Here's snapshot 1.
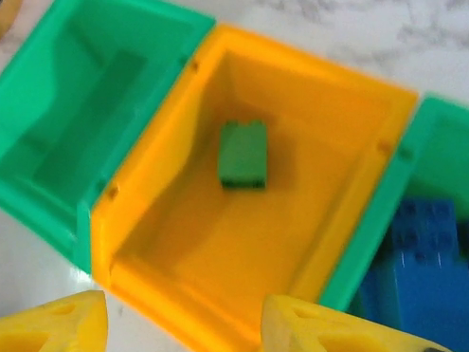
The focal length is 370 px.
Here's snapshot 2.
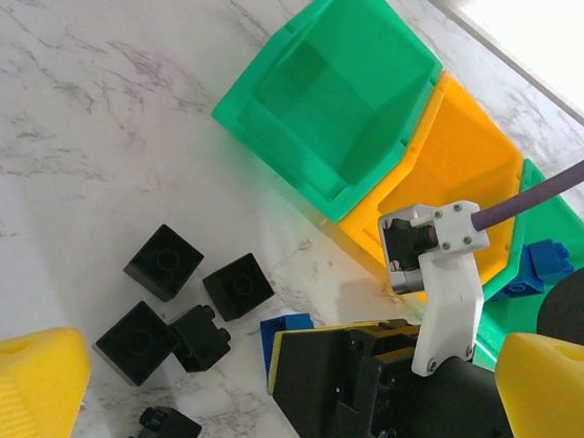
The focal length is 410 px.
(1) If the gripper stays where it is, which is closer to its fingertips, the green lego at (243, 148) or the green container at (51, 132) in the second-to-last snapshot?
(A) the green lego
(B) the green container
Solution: A
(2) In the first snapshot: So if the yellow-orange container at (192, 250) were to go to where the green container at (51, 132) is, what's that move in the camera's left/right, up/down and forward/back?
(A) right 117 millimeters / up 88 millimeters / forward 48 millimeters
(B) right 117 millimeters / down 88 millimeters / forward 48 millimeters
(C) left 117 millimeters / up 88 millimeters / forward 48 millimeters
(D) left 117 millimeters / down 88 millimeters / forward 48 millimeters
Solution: C
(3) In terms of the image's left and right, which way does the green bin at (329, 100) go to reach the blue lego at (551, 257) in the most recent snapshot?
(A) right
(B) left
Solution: A
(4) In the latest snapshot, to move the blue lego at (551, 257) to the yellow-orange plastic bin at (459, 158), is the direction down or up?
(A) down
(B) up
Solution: B
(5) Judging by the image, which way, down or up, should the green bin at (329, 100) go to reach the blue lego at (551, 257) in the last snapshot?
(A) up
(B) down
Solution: B
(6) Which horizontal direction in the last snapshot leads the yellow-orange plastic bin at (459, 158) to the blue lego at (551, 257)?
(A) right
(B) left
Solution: A
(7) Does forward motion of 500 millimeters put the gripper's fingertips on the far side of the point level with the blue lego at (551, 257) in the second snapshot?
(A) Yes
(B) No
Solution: A
